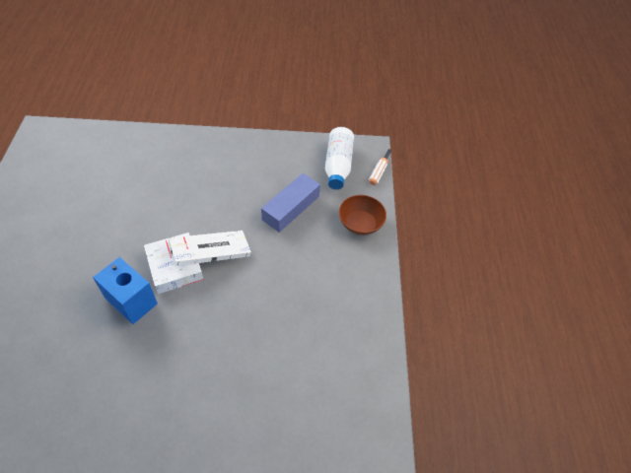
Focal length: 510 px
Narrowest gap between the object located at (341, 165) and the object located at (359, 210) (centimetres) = 3.3
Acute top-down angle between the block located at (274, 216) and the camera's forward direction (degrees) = 36
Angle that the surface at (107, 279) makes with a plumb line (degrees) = 90
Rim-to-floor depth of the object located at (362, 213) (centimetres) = 2.8
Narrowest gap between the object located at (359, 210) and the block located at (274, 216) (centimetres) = 5.5
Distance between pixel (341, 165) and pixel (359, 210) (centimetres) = 9.4
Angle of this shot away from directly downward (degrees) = 36
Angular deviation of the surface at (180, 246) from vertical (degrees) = 73
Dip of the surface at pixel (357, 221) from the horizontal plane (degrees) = 0
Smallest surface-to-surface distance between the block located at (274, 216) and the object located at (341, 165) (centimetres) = 1.9
